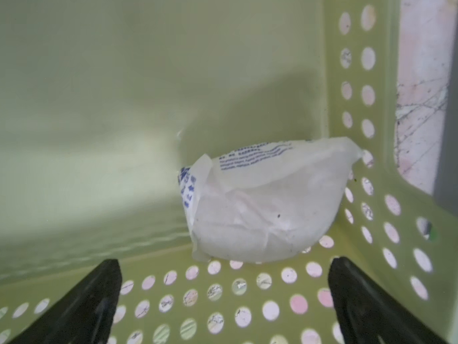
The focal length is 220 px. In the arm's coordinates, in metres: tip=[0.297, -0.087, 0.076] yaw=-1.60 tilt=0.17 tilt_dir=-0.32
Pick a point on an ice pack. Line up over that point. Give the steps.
Ice pack: pixel (266, 205)
Spot straight below the gripper: (223, 226)
Error right in the image ~ 0.024 m
Error up in the image ~ 0.013 m
Image right, in the arm's axes = (cos(yaw), sin(yaw)) = (cos(-1.60), sin(-1.60)) = (-0.029, -1.000)
Image up, in the arm's axes = (-sin(yaw), cos(yaw)) = (1.000, -0.029)
Move = error right * image right + error up * image up = 0.024 * (-0.029, -1.000) + 0.013 * (1.000, -0.029) = (0.012, -0.024) m
Target = tip + move = (0.297, -0.087) + (0.012, -0.024) = (0.309, -0.111) m
Distance to move = sqrt(0.012**2 + (-0.024)**2) = 0.027 m
Lined up before moving (within 0.02 m)? 0.027 >= 0.02, so no
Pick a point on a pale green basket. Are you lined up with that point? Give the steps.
Pale green basket: pixel (355, 94)
Spot straight below the gripper: (223, 226)
Error right in the image ~ 0.065 m
Error up in the image ~ 0.066 m
Image right, in the arm's axes = (cos(yaw), sin(yaw)) = (cos(-1.60), sin(-1.60)) = (-0.029, -1.000)
Image up, in the arm's axes = (-sin(yaw), cos(yaw)) = (1.000, -0.029)
Move = error right * image right + error up * image up = 0.065 * (-0.029, -1.000) + 0.066 * (1.000, -0.029) = (0.064, -0.067) m
Target = tip + move = (0.297, -0.087) + (0.064, -0.067) = (0.361, -0.154) m
Distance to move = sqrt(0.064**2 + (-0.067)**2) = 0.093 m
Lined up (within 0.02 m)? 0.093 >= 0.02, so no
